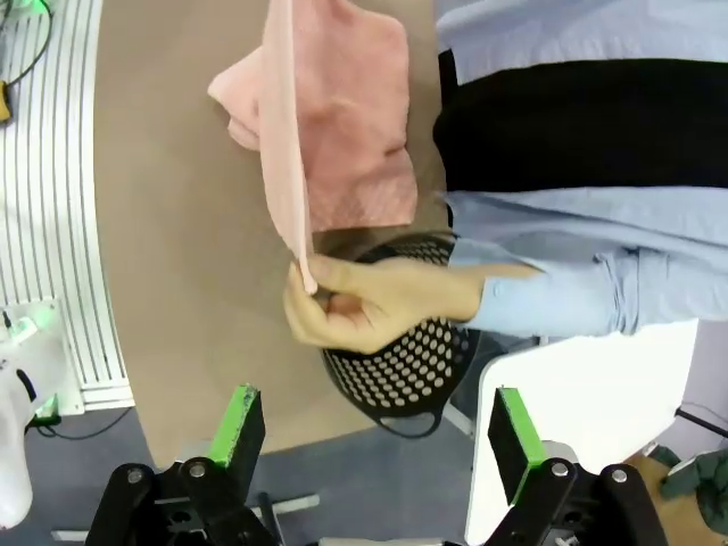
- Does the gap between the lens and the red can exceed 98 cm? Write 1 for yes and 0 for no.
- not in frame
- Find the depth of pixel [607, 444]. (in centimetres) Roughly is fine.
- approx. 112 cm
